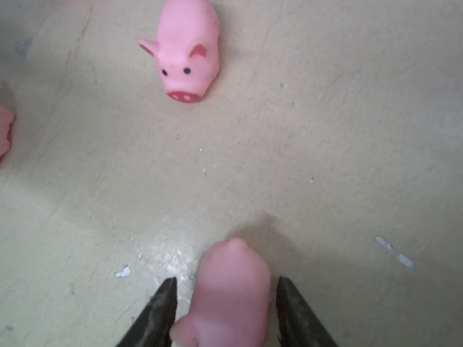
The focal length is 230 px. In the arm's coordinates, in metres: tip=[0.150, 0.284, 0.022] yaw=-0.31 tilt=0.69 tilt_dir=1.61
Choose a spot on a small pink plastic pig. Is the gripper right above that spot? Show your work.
Small pink plastic pig: pixel (233, 301)
Spot straight below the gripper: (224, 295)
Offset right in the picture: about 0.008 m
Offset up in the picture: about 0.002 m
Picture right, in the arm's axes = (cos(yaw), sin(yaw)) = (cos(-0.31), sin(-0.31)) = (0.952, -0.305)
Picture up, in the arm's axes = (-sin(yaw), cos(yaw)) = (0.305, 0.952)
Move = offset right * picture right + offset up * picture up = 0.008 * (0.952, -0.305) + 0.002 * (0.305, 0.952) = (0.008, -0.001) m
Target = tip + move = (0.150, 0.284) + (0.008, -0.001) = (0.158, 0.283) m
Distance to move = sqrt(0.008^2 + (-0.001)^2) = 0.008 m
Lined up (within 0.02 m)? 0.008 < 0.02, so yes
